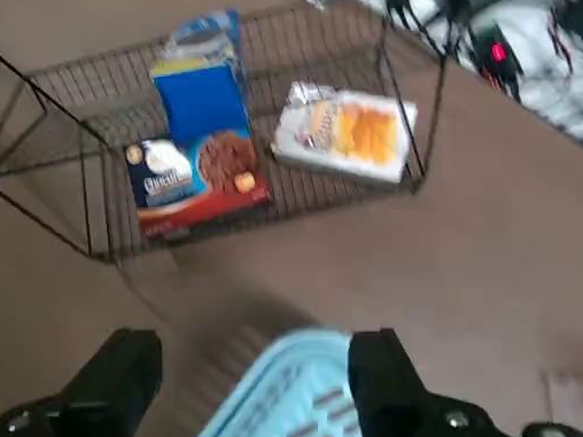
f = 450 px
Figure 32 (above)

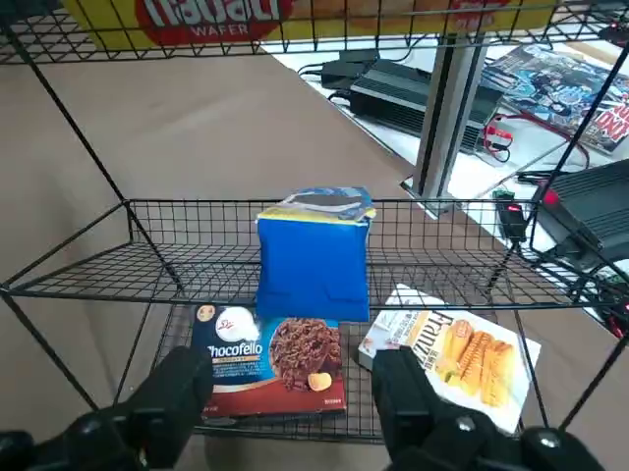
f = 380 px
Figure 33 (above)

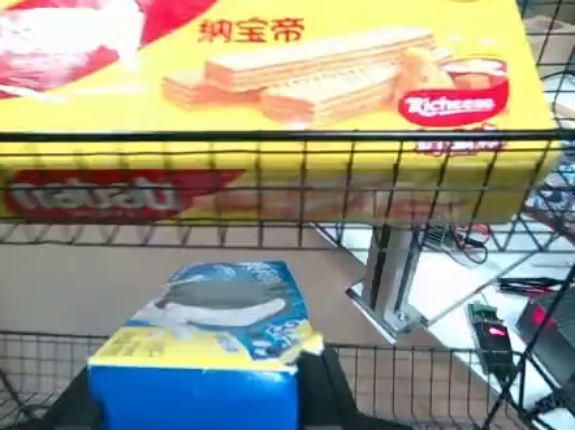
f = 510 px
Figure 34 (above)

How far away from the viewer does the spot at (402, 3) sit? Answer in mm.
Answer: 169 mm
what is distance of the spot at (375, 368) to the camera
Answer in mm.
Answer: 532 mm
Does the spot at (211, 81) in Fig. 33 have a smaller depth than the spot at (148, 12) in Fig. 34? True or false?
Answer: false
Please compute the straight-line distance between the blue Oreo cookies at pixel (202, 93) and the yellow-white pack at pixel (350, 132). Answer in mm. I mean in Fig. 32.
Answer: 260 mm
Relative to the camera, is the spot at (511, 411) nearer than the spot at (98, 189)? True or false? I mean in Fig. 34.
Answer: false
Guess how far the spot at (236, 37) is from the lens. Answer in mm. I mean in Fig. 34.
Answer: 164 mm
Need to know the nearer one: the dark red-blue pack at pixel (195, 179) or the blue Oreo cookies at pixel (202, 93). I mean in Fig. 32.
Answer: the blue Oreo cookies
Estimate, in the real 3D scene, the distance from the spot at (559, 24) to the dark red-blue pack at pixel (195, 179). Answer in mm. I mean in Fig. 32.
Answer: 524 mm
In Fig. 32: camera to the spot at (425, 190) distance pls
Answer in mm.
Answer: 558 mm
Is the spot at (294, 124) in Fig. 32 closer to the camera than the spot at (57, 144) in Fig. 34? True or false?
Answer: false
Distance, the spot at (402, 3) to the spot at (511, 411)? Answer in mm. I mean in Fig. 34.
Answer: 462 mm
